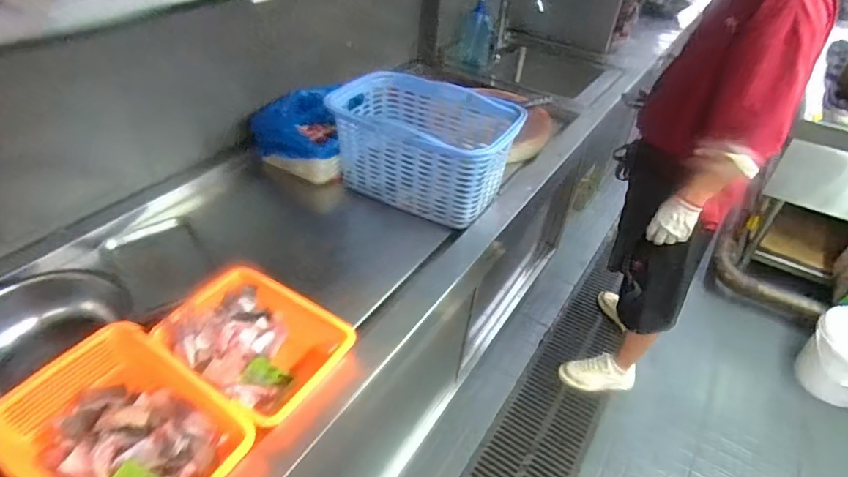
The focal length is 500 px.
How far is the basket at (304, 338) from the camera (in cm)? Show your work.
Edges: (204, 283), (313, 392)
Actual size: about 28.2 cm
Size in pixels = sqrt((313 - 204)^2 + (392 - 283)^2) = 154 px
Depth = focal length * actual size / size in pixels = 500 * 28.2 / 154 = 91.6 cm
